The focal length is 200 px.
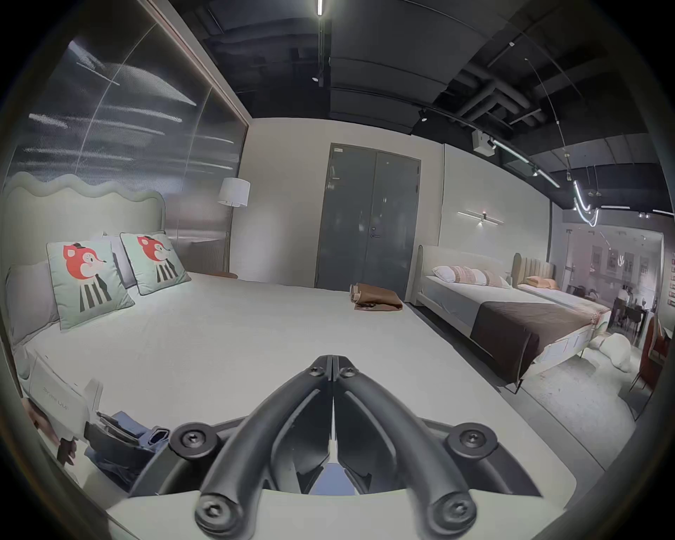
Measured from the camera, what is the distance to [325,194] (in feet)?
9.163

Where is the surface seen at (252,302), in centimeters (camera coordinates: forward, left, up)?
(94.9, 43.3, -15.8)

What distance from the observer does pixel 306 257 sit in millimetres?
2923

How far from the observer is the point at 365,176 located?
277.4cm

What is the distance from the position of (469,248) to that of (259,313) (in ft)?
11.456

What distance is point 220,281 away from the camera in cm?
121.4

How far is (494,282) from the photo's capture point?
250.4 centimetres

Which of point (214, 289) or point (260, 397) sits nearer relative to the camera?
point (260, 397)

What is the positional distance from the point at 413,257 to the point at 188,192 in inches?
124.35

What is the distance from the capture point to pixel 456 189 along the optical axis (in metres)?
2.840

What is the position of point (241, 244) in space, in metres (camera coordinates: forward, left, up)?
(2.808, 1.465, 0.410)

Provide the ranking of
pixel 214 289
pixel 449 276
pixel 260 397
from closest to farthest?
pixel 260 397
pixel 214 289
pixel 449 276

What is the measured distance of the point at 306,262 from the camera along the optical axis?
2.935 m

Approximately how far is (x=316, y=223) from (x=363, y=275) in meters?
1.044

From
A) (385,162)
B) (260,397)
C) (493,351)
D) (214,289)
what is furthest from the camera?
(385,162)

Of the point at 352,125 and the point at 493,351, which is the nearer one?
the point at 493,351

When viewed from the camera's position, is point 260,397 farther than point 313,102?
No

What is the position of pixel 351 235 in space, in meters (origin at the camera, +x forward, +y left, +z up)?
(2.915, -0.204, 0.522)

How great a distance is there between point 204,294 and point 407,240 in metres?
2.793

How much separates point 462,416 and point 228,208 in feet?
10.502

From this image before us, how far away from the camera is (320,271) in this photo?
2977mm

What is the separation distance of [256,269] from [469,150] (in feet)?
14.103

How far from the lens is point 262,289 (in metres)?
1.186
